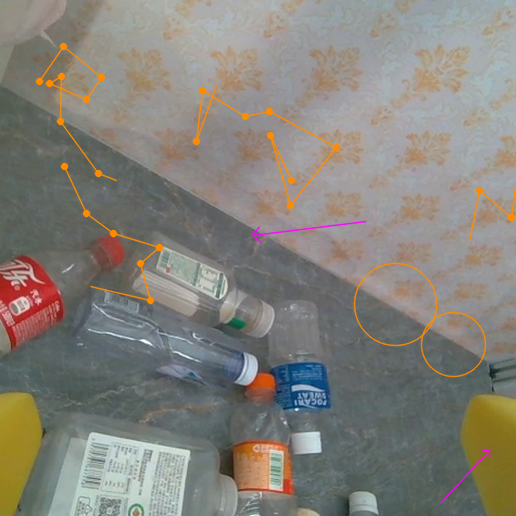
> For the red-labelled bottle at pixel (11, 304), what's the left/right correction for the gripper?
left by 0.170 m
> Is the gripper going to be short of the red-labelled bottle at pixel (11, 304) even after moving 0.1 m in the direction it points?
yes
